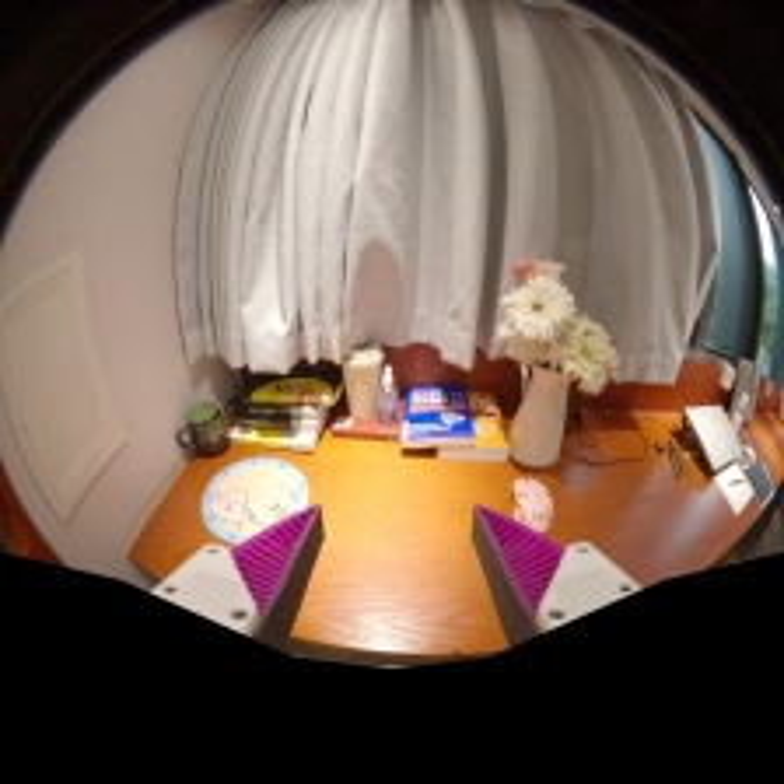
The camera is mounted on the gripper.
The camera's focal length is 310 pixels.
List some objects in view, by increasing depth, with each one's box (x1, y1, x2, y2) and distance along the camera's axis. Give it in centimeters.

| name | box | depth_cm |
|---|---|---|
| white flower | [500, 276, 574, 343] | 41.8 |
| white flower | [550, 315, 620, 396] | 41.9 |
| pink computer mouse | [511, 480, 553, 532] | 43.9 |
| white flower | [497, 326, 546, 364] | 46.6 |
| round cartoon placemat | [203, 458, 308, 542] | 50.0 |
| white flower vase | [508, 364, 570, 469] | 54.5 |
| green mug | [175, 402, 231, 455] | 55.5 |
| beige tumbler | [343, 343, 385, 420] | 61.8 |
| clear plastic bottle | [378, 364, 399, 424] | 62.6 |
| black cable | [567, 410, 651, 466] | 63.9 |
| stack of books | [228, 368, 343, 452] | 64.8 |
| blue book | [402, 382, 476, 448] | 64.9 |

